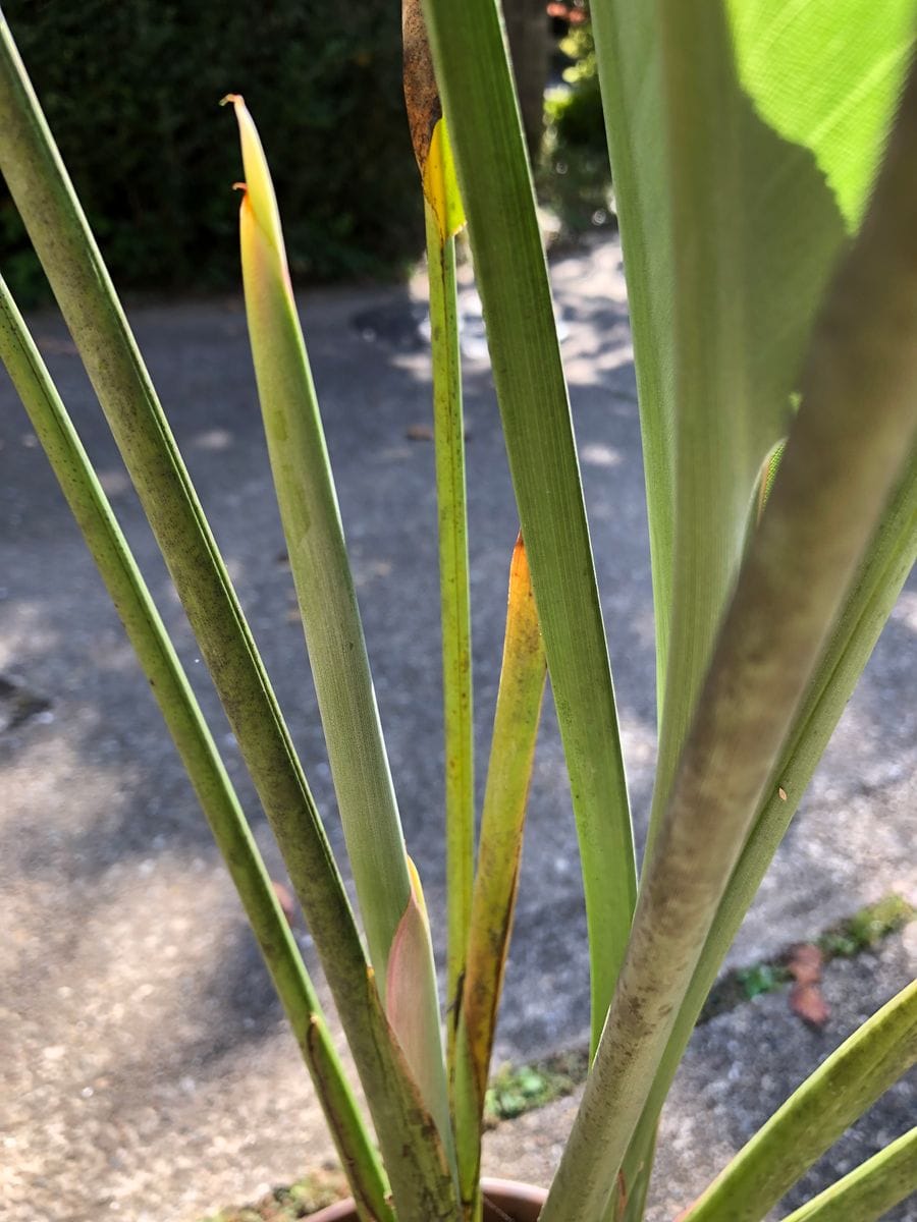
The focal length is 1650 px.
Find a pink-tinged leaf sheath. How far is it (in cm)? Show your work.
Pixel: (417, 1007)
Edge pixels: (410, 861), (446, 1149)
Span in the image = √((446 − 410)² + (1149 − 861)²) = 290 px
Actual span ≈ 7.9 cm
Distance from the camera = focal length × actual span ÷ span in the image = 1650 × 7.9 ÷ 290 = 44.9 cm
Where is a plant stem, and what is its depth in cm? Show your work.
Pixel: (454, 609)
Edge pixels: (424, 200), (448, 1061)
Span in the image = √((448 − 424)² + (1061 − 200)²) = 861 px
Actual span ≈ 25.2 cm
Distance from the camera = focal length × actual span ÷ span in the image = 1650 × 25.2 ÷ 861 = 48.3 cm
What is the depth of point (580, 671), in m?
0.390
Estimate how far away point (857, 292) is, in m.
0.270
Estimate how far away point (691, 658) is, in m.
0.365
